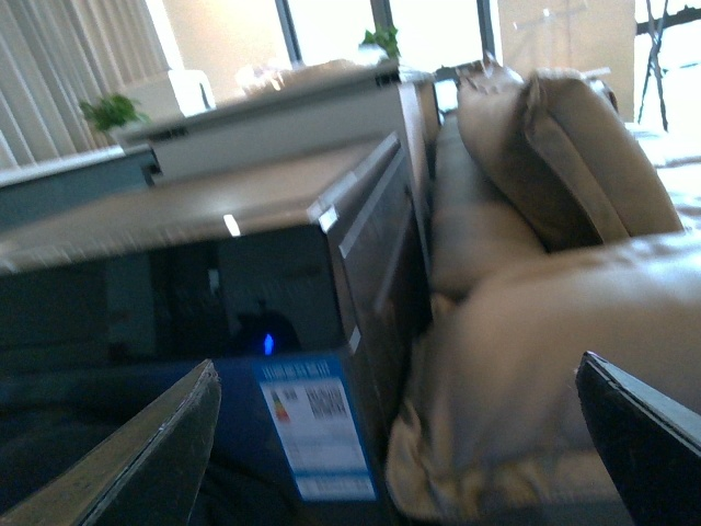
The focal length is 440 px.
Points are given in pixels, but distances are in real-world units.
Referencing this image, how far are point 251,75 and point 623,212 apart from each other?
735 millimetres

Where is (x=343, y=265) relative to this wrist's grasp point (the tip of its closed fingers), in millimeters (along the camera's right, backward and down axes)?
(-13, -205, -24)

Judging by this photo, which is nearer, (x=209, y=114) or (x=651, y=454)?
(x=651, y=454)

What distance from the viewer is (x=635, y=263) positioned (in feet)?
1.255

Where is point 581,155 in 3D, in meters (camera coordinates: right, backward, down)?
(0.259, -0.488, -0.128)

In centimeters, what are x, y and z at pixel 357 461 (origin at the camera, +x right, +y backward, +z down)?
(0.5, -33.7, 15.0)

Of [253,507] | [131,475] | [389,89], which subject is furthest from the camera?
[389,89]

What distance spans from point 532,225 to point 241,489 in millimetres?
473

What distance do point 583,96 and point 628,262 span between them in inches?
8.27

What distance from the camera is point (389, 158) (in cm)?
54.9

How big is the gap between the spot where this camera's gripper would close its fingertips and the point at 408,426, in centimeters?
28.1

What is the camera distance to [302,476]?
35.7 cm

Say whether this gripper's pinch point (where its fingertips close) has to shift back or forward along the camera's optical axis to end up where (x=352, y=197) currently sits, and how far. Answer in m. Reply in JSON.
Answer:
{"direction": "forward", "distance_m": 0.248}

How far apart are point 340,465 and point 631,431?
0.295m

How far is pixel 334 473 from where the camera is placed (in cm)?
34.8

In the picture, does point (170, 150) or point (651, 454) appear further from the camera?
point (170, 150)

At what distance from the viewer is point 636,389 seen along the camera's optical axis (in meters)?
0.083

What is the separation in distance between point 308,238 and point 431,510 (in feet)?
0.724

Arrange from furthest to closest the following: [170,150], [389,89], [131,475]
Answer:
1. [170,150]
2. [389,89]
3. [131,475]

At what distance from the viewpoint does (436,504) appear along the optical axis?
0.323m

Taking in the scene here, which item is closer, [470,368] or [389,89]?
[470,368]

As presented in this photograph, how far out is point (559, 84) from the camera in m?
0.482

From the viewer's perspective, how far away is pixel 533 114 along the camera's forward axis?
0.484 m

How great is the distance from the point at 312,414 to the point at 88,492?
277 mm

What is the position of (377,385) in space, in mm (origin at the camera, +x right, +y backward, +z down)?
(21, -355, 95)

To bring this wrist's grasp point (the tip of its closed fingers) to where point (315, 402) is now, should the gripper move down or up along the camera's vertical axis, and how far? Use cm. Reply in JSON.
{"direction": "down", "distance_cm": 7.7}

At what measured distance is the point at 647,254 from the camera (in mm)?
395
